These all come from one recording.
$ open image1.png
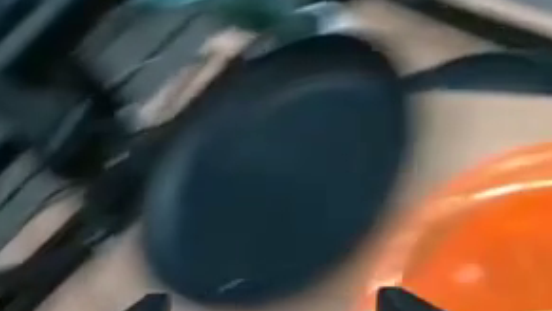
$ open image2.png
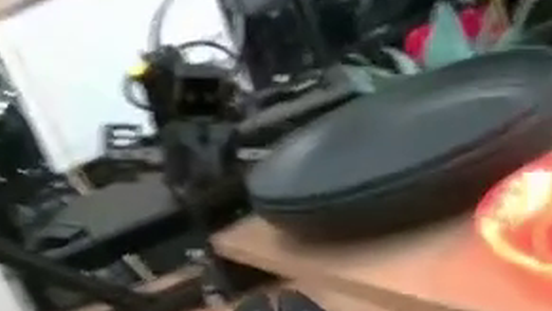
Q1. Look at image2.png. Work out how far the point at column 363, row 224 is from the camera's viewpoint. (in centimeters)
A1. 32.3

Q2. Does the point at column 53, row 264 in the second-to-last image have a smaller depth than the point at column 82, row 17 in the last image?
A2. yes

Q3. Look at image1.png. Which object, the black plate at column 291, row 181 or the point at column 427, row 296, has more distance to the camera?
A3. black plate at column 291, row 181

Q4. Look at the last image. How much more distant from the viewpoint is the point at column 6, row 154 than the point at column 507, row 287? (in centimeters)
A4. 330.6

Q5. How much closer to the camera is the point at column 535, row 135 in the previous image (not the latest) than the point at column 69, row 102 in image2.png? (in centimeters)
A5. 304.3

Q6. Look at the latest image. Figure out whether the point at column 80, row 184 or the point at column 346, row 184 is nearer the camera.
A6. point at column 346, row 184

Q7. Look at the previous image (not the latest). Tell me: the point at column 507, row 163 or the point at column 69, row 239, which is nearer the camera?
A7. point at column 507, row 163

